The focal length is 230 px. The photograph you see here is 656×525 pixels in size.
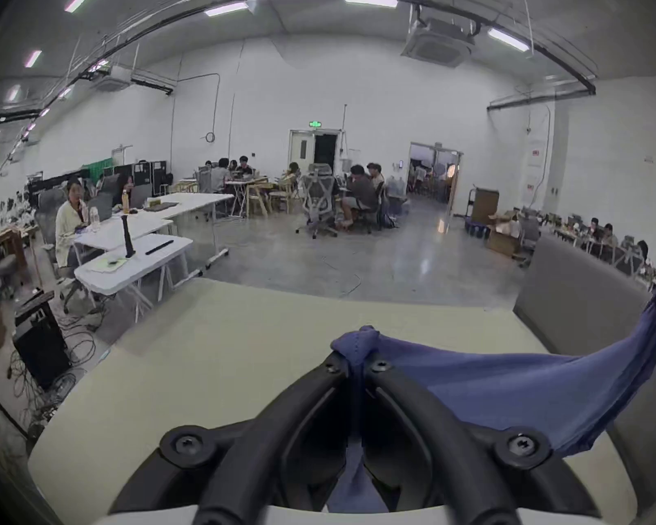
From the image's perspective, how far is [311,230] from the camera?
13.309ft

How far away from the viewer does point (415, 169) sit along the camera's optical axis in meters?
6.361

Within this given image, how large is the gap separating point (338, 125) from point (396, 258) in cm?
470.1

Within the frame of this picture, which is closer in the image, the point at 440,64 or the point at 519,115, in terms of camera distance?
the point at 440,64

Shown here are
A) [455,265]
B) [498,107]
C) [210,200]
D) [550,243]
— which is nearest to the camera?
[550,243]

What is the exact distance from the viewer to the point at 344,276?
2623mm

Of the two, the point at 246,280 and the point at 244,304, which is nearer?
the point at 244,304

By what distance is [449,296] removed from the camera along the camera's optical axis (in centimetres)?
231.6

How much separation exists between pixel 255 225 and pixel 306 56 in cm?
535.1

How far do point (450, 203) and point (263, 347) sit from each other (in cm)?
722.1

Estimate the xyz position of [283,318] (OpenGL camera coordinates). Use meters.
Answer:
(-0.208, -0.259, -1.058)

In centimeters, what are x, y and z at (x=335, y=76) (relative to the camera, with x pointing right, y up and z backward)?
(6.4, 526.3, -521.6)

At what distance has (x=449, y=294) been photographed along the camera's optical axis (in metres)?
2.369

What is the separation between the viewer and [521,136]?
16.596 feet

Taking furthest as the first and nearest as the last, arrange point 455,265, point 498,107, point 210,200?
1. point 498,107
2. point 455,265
3. point 210,200

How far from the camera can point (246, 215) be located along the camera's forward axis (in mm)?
4661

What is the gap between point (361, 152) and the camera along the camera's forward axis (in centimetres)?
609.6

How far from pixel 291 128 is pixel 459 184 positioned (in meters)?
5.379

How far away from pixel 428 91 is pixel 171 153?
28.084ft

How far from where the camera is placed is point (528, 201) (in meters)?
5.334

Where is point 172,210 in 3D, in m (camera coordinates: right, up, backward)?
(-1.408, 0.438, -1.774)

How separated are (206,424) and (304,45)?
804.4 centimetres
